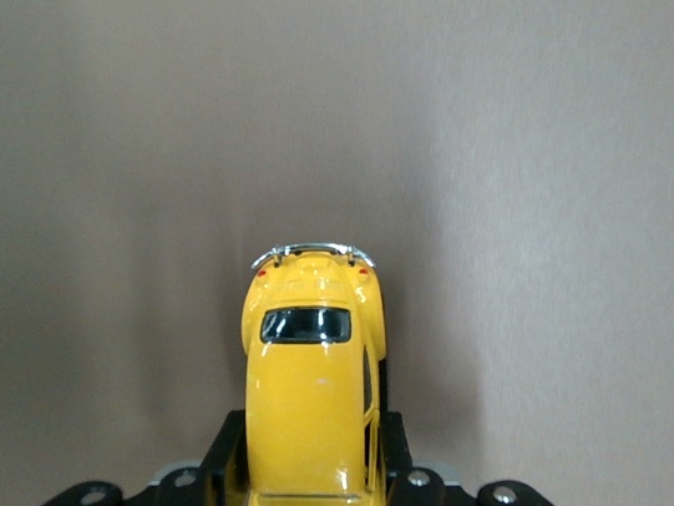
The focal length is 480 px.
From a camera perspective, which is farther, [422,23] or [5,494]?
[5,494]

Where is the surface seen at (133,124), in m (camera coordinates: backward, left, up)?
(-0.173, 0.073, 0.046)

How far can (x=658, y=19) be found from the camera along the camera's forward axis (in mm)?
150

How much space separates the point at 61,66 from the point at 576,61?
17.9cm

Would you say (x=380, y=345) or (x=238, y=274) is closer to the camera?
(x=380, y=345)

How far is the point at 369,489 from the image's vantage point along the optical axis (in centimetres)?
13.8

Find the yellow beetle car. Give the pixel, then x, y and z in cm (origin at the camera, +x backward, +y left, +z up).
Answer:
[313,379], at (-13.4, 0.7, -3.5)

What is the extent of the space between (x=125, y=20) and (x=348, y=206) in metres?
0.104

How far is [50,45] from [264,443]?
15.9 cm

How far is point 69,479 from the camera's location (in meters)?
0.182

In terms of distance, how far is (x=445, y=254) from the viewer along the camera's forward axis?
0.162 metres

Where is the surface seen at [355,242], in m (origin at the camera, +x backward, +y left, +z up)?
(-0.165, -0.006, 0.004)

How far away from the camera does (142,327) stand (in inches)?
6.91

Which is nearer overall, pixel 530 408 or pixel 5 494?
pixel 530 408

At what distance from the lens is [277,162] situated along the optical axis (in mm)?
167

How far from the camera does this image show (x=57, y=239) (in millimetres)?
178

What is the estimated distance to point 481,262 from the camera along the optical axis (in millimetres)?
160

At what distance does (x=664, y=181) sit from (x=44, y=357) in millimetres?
225
